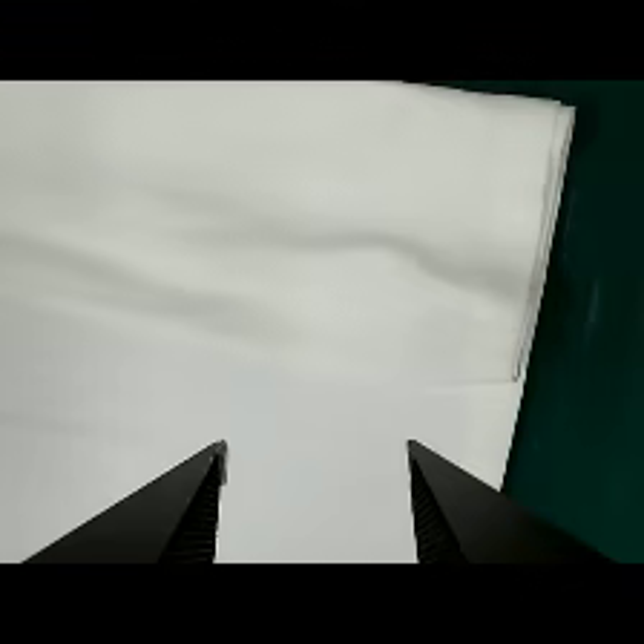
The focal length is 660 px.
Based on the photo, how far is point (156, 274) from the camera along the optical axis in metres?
0.360

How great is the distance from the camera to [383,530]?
355mm

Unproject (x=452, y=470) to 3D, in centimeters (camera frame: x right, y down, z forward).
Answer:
(3.9, 2.5, 14.8)

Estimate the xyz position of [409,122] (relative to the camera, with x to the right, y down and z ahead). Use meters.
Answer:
(0.060, -0.109, 0.305)

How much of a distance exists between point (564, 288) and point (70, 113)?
0.868 ft

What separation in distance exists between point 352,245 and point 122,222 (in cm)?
12.8

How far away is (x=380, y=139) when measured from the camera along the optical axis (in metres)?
0.311

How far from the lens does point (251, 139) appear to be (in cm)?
32.9

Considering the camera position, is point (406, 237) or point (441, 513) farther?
point (406, 237)

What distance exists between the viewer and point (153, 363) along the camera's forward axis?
373 millimetres

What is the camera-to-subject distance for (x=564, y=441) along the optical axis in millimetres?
305

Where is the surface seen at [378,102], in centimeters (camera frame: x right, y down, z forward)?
(4.6, -11.9, 30.7)

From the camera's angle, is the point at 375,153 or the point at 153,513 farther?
the point at 375,153

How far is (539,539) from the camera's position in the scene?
0.112m

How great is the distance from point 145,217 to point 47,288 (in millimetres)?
79

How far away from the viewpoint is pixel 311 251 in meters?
0.334

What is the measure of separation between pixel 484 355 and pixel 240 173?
5.97 inches

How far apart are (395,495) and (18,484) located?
0.234 m

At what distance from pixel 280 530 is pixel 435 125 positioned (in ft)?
0.742

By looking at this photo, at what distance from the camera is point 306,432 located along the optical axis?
353mm

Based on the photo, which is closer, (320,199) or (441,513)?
(441,513)
